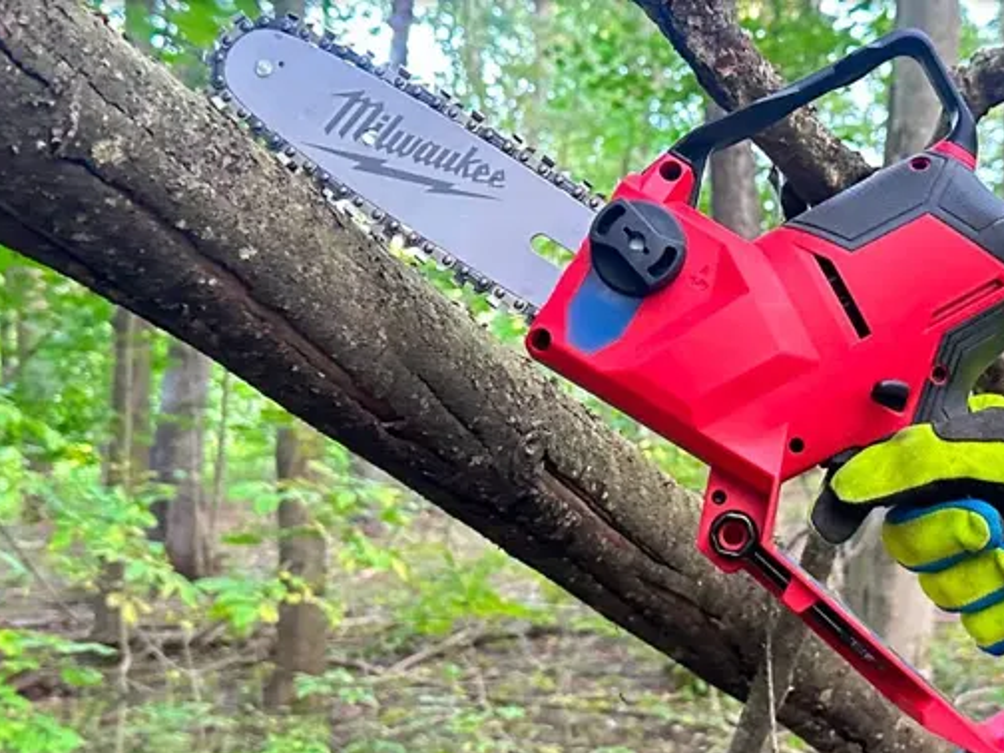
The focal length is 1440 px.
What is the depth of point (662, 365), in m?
0.625
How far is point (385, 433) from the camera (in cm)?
66.2
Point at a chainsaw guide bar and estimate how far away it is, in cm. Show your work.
Location: (403, 156)
Opposite edges: (220, 40), (570, 251)
Size in the image = sqrt((570 - 220)^2 + (251 - 40)^2) = 409 px
Physical size: about 20.8 cm
Depth = focal length * physical size / size in the image = 1440 * 20.8 / 409 = 73.2 cm
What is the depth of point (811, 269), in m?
0.638
